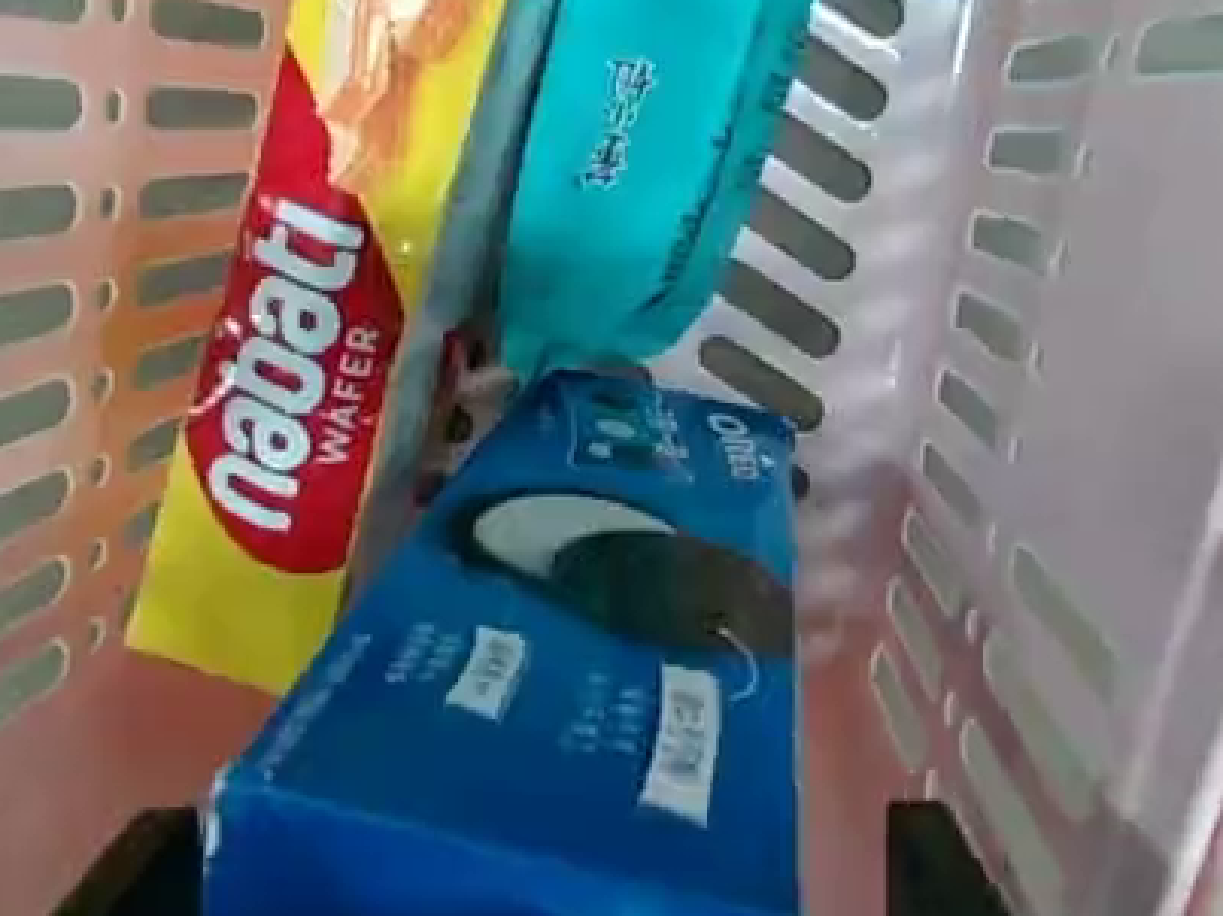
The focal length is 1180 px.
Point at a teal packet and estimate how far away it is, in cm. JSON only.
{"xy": [663, 92], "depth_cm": 21.7}
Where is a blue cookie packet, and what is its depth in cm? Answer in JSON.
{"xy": [529, 823], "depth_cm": 11.6}
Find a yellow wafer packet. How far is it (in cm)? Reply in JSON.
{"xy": [359, 247], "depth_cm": 18.1}
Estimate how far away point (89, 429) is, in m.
0.212
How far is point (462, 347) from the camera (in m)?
0.255
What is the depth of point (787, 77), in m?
0.237
